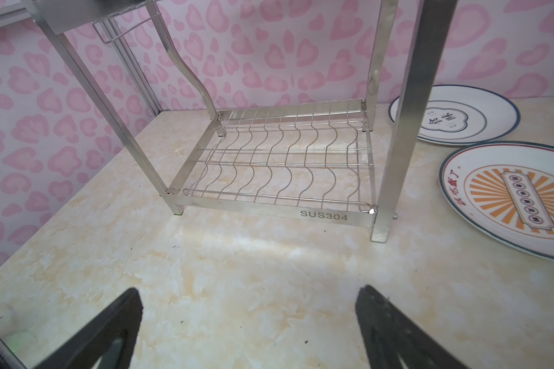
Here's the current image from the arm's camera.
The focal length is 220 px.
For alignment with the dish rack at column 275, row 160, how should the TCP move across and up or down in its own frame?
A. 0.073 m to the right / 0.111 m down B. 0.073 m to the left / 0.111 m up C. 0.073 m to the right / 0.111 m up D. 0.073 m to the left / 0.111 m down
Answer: A
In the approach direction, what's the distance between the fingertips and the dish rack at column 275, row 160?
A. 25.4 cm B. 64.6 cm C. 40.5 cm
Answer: C
